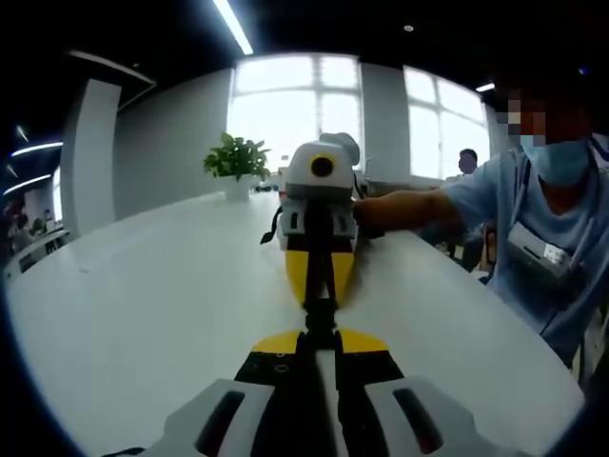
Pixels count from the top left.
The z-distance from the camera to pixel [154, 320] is 12.6 cm.
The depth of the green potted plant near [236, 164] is 94.7 cm.
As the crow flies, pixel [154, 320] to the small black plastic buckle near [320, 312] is 14.8 cm.
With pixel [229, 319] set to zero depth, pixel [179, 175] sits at 212.2 cm.
